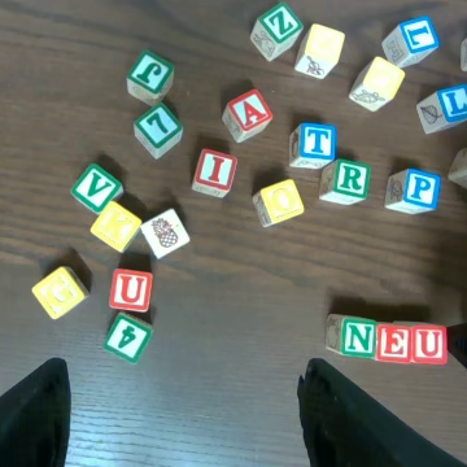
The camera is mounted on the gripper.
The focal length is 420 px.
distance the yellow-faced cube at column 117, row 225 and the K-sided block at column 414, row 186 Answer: About 0.25 m apart.
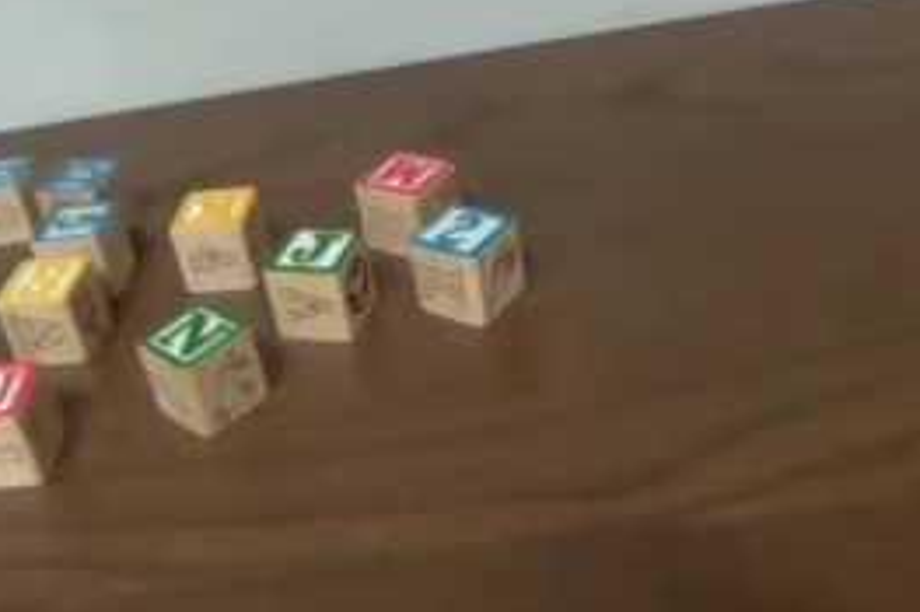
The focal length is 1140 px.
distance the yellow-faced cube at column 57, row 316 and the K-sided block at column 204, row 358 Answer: About 0.08 m apart.
